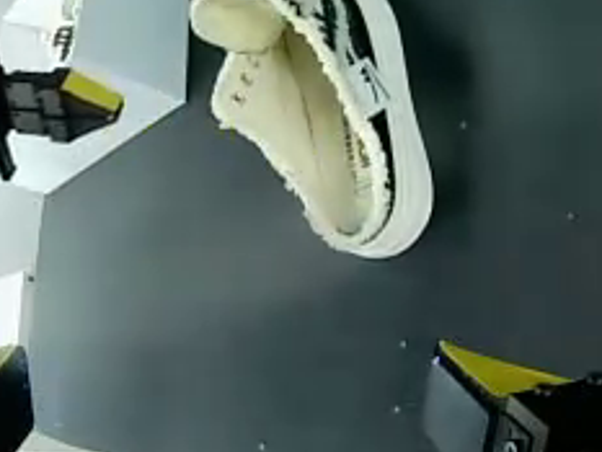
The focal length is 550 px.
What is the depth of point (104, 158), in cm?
71.2
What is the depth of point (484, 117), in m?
0.315
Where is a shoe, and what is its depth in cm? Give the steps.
Position in the image: (324, 145)
Edge pixels: (225, 128), (406, 86)
Span in pixels = sqrt((406 - 225)^2 + (128 - 86)^2) = 186 px
True span: about 12.5 cm
Depth = focal length * true span / span in pixels = 550 * 12.5 / 186 = 37.0 cm
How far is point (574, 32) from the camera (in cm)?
27.6
